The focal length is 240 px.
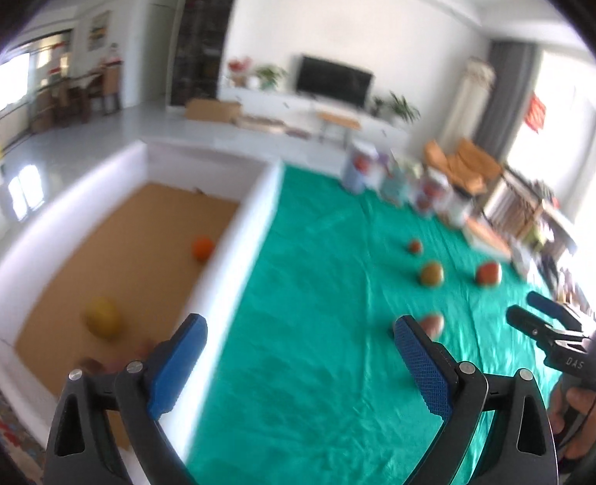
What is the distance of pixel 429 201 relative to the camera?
563 mm

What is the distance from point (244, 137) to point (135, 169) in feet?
6.590

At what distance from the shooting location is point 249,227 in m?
0.278

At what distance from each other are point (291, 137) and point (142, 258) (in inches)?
95.16

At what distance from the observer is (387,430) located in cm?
19.2

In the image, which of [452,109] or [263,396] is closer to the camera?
[263,396]

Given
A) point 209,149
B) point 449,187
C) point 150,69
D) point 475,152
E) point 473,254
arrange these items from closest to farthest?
point 209,149, point 473,254, point 449,187, point 475,152, point 150,69

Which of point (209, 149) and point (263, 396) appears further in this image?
point (209, 149)

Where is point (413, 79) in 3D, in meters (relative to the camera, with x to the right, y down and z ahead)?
(1.356, -1.939, 2.108)

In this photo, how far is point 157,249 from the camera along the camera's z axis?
308 millimetres

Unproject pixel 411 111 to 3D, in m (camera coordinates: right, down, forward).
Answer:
(1.338, -1.573, 2.310)

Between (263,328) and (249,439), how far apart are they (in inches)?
5.17

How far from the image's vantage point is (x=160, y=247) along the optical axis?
12.26 inches

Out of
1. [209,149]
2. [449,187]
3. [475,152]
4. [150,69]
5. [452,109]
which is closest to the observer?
[209,149]

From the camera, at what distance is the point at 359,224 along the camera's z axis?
1.547ft

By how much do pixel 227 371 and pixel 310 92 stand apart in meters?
2.933

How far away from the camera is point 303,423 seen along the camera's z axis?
192mm

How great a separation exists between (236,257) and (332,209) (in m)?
0.296

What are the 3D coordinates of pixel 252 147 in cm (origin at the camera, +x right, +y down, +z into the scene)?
(-41.0, -85.0, 200.9)

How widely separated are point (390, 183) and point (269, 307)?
450 mm

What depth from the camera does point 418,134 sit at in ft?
8.183

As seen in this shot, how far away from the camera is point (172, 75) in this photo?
2290 millimetres

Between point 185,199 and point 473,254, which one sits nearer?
point 185,199
